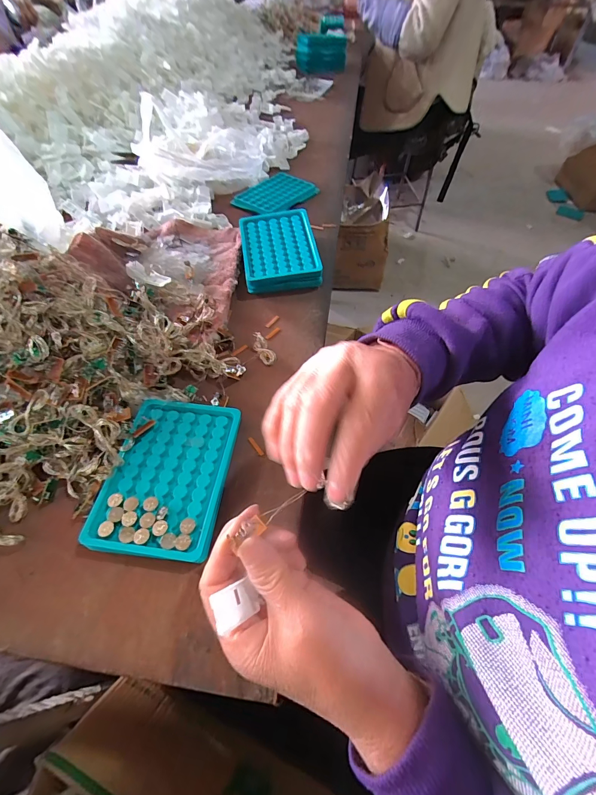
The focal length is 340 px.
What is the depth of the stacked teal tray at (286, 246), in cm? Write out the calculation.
Edges: (273, 213), (286, 292)
True size ≈ 10.8 cm
Apparent size = √((286 − 273)² + (292 − 213)²) = 80 px
Depth = focal length × true size / apparent size = 340 × 10.8 / 80 = 45.9 cm
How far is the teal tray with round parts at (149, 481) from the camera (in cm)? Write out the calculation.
Edges: (178, 402), (141, 557)
True size ≈ 13.7 cm
Apparent size = √((178 − 141)² + (557 − 402)²) = 159 px
Depth = focal length × true size / apparent size = 340 × 13.7 / 159 = 29.3 cm
